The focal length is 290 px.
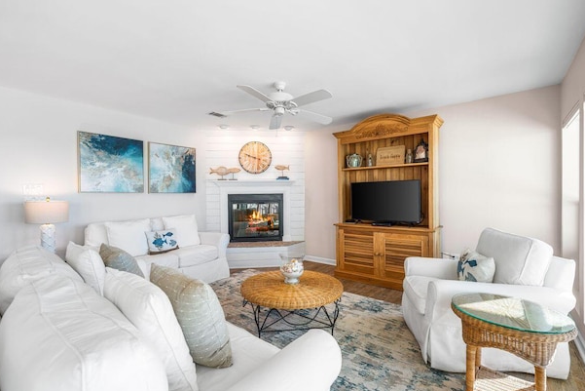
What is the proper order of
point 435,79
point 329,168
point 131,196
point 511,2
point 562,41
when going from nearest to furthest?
point 511,2
point 562,41
point 435,79
point 131,196
point 329,168

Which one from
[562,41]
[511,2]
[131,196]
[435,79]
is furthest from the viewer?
[131,196]

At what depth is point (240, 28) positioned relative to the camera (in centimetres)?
213

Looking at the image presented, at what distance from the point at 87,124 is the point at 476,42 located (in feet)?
14.7

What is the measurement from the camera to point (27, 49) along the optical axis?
2.40 meters

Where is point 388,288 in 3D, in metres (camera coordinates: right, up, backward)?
(1.30, -1.25, -3.91)

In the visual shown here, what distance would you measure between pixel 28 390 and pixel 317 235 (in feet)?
15.9

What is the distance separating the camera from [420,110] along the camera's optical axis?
4.21m

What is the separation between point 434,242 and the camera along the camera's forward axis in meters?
3.68

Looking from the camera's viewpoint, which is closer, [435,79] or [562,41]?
[562,41]

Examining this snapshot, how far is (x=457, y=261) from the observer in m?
2.74

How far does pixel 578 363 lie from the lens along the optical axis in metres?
2.14

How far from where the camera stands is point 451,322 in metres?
2.02

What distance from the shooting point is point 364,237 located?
418 centimetres

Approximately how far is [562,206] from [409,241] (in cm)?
163

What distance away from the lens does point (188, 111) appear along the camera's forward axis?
416cm

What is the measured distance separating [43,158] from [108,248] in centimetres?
239

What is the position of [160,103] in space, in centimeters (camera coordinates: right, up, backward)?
(-174, 120, -382)

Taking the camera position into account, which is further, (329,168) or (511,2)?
(329,168)

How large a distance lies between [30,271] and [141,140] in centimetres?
348

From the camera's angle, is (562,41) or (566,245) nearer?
(562,41)

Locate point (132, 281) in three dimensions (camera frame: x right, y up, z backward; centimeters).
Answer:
(-66, -35, -119)

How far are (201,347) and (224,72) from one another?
97.4 inches
